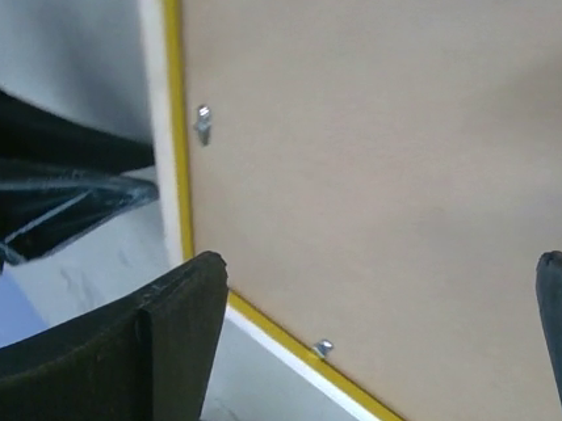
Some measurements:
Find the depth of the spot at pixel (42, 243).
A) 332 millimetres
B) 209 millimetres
A
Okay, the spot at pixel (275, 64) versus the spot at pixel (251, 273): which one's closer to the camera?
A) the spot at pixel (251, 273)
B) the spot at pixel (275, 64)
B
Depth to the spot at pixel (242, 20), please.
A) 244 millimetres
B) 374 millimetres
A
